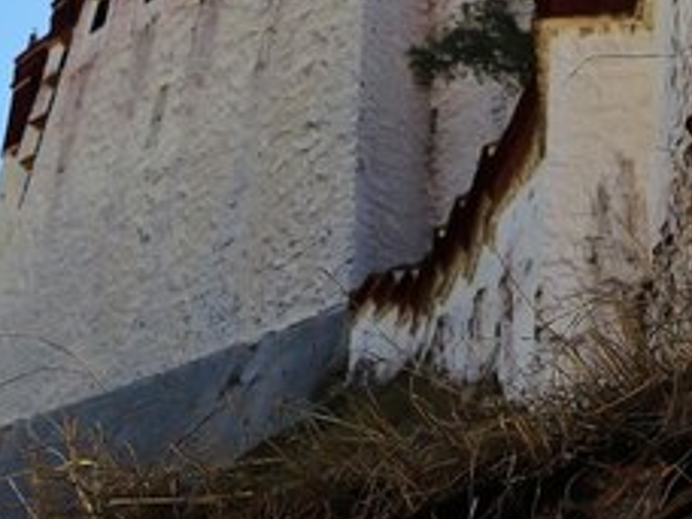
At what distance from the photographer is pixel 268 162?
2386 centimetres

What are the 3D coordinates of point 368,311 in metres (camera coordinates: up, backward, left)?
(-0.60, -17.16, -0.27)

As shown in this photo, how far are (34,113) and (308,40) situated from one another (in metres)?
9.69

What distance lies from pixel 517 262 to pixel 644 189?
142cm

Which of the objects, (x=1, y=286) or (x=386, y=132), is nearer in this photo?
(x=386, y=132)

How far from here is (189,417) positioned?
20.4 m

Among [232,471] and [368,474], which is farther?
[232,471]

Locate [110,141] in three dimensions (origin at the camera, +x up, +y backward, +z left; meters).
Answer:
(2.31, -28.15, 4.57)

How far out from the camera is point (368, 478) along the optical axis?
94.1 inches

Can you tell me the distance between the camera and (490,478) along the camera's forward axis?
215cm

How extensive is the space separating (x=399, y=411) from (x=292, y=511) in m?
10.7

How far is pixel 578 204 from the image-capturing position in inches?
332

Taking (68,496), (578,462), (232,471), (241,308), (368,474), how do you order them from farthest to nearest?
(241,308), (68,496), (232,471), (368,474), (578,462)

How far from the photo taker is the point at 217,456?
10.9 ft

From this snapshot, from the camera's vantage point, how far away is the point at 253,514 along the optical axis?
265cm

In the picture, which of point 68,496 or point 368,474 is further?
point 68,496

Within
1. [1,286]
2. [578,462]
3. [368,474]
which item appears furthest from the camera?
[1,286]

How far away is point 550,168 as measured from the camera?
8.55 metres

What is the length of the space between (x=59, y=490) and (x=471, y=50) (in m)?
19.7

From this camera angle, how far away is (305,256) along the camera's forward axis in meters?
21.9

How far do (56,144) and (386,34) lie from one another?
29.9ft

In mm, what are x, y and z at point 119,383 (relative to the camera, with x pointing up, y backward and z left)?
(-2021, -24218, 3712)

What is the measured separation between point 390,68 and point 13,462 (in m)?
8.88
